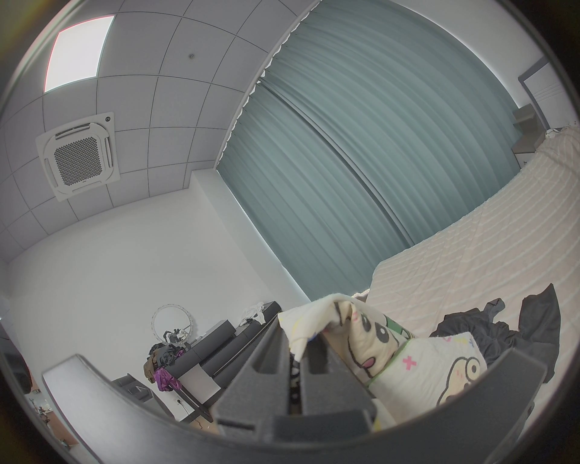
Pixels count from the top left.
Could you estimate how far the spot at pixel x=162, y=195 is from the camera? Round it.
about 211 centimetres

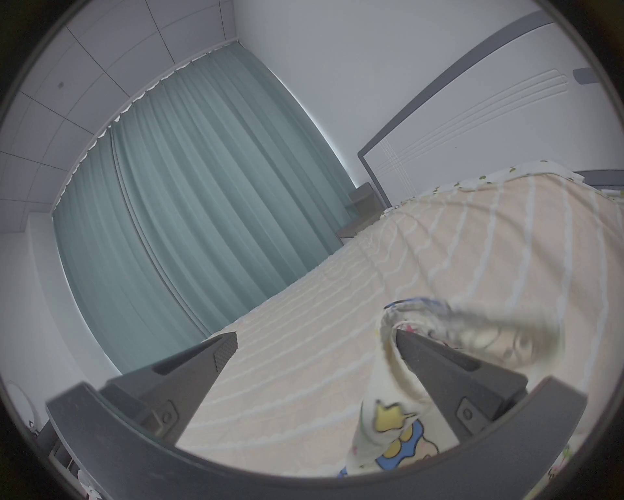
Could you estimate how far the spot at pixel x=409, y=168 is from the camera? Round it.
about 73 centimetres

